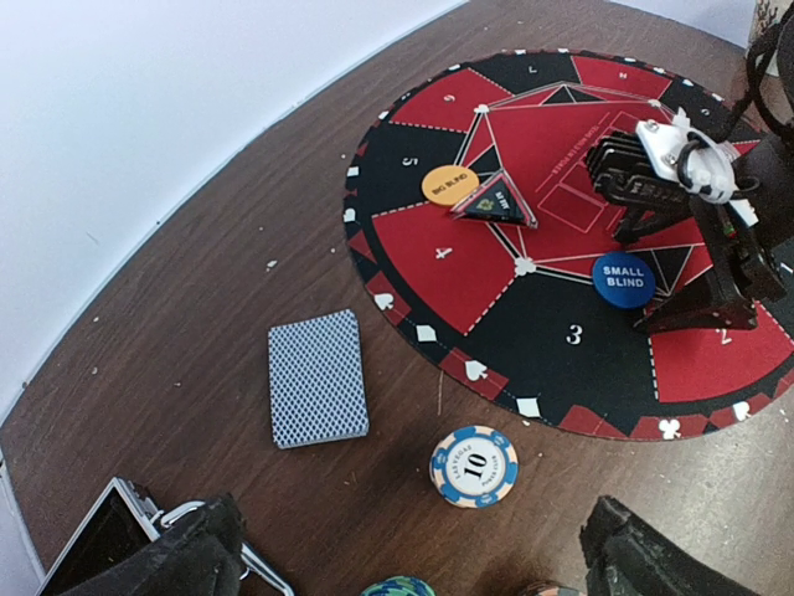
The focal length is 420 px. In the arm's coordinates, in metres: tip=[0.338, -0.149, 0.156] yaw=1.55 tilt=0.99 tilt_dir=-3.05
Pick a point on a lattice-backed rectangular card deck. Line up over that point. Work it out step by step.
Lattice-backed rectangular card deck: pixel (318, 404)
Going straight down, the gripper lands at: (457, 536)
Offset right in the image ≈ -0.083 m
Offset up in the image ≈ 0.080 m
Image right, in the arm's axes = (cos(yaw), sin(yaw)) = (cos(1.55), sin(1.55)) = (0.021, 1.000)
Image up, in the arm's axes = (-sin(yaw), cos(yaw)) = (-1.000, 0.021)
Move = offset right * image right + offset up * image up = -0.083 * (0.021, 1.000) + 0.080 * (-1.000, 0.021) = (-0.082, -0.081) m
New position = tip + move = (0.338, -0.149) + (-0.082, -0.081) = (0.256, -0.230) m
Length of the move = sqrt((-0.082)^2 + (-0.081)^2) = 0.115 m
Lined up before the move (within 0.02 m)? 0.115 >= 0.02, so no
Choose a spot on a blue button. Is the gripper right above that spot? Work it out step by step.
Blue button: pixel (624, 279)
Going straight down, the gripper lands at: (457, 536)
Offset right in the image ≈ 0.131 m
Offset up in the image ≈ 0.160 m
Image right, in the arm's axes = (cos(yaw), sin(yaw)) = (cos(1.55), sin(1.55)) = (0.021, 1.000)
Image up, in the arm's axes = (-sin(yaw), cos(yaw)) = (-1.000, 0.021)
Move = offset right * image right + offset up * image up = 0.131 * (0.021, 1.000) + 0.160 * (-1.000, 0.021) = (-0.157, 0.134) m
New position = tip + move = (0.338, -0.149) + (-0.157, 0.134) = (0.181, -0.015) m
Length of the move = sqrt((-0.157)^2 + 0.134^2) = 0.206 m
Lined up (within 0.02 m)? 0.206 >= 0.02, so no
